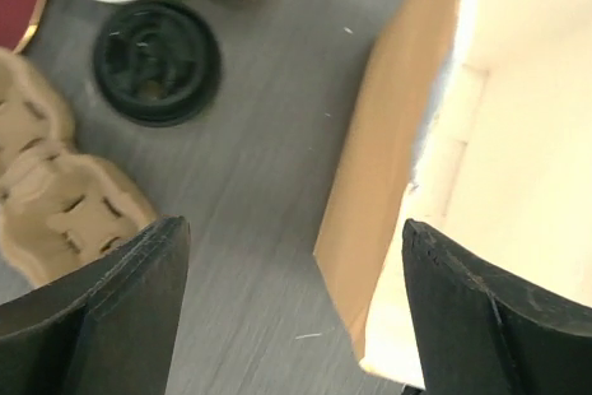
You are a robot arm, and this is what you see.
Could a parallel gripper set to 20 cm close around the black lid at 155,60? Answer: Yep
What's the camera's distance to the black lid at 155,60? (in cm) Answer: I'd say 33.7 cm.
